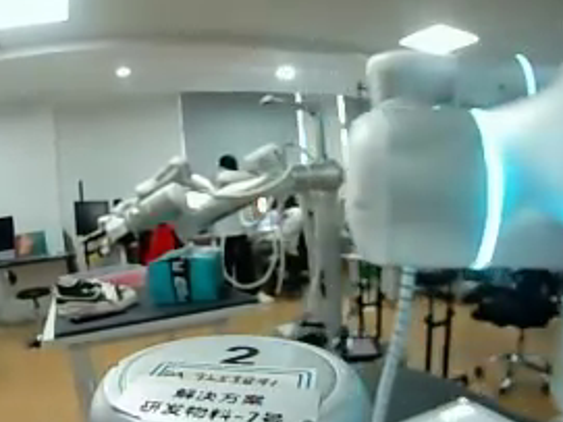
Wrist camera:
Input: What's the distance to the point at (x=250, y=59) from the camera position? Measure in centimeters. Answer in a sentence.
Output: The point at (x=250, y=59) is at a depth of 430.2 cm.
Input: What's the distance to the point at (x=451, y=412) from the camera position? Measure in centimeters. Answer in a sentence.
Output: The point at (x=451, y=412) is at a depth of 58.1 cm.
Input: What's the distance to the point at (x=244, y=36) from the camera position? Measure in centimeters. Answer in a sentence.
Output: The point at (x=244, y=36) is at a depth of 393.0 cm.
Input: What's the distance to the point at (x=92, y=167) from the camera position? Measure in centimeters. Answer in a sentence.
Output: The point at (x=92, y=167) is at a depth of 468.6 cm.
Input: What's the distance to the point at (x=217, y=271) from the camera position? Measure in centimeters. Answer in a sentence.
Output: The point at (x=217, y=271) is at a depth of 153.6 cm.
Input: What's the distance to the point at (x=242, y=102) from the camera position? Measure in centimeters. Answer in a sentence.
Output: The point at (x=242, y=102) is at a depth of 546.9 cm.
